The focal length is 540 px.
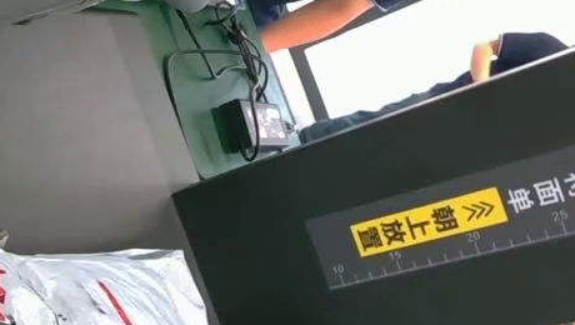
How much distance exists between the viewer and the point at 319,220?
1.208ft

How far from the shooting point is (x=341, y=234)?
364 millimetres

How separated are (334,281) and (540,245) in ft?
0.43

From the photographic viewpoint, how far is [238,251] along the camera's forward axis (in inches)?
15.51

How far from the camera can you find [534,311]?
0.34 meters

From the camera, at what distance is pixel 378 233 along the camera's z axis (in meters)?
0.36

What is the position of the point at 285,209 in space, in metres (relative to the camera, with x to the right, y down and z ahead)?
(-0.002, 0.032, 0.375)

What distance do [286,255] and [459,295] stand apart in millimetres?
114

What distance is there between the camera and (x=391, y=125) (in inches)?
13.37

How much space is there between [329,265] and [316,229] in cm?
2.6

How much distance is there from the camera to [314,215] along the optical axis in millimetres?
369

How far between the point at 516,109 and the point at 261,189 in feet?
0.56

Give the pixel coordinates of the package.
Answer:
[75, 321]

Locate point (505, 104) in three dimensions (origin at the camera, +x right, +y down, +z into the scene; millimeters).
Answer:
(127, -34, 316)

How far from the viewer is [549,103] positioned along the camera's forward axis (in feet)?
1.01
